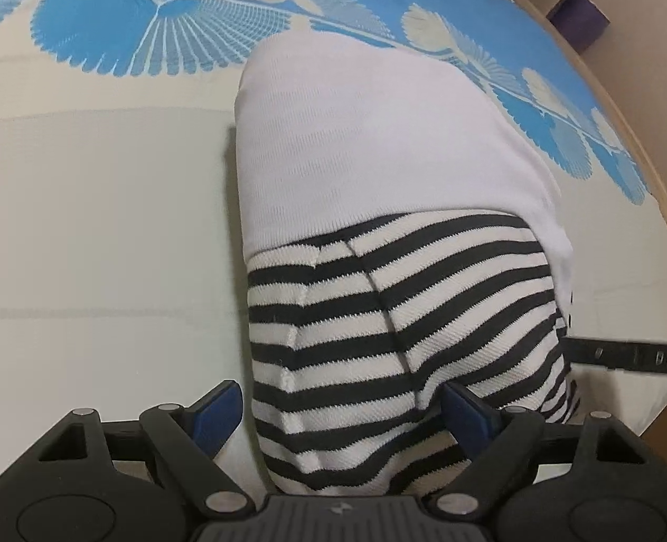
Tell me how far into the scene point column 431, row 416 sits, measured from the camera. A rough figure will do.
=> 14 centimetres
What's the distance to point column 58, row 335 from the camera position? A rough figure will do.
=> 15 centimetres
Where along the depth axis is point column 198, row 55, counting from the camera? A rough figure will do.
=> 29 centimetres
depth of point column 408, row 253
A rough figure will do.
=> 16 centimetres
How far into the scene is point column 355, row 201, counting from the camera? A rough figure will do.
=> 16 centimetres
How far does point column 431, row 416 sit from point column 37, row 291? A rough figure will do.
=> 19 centimetres
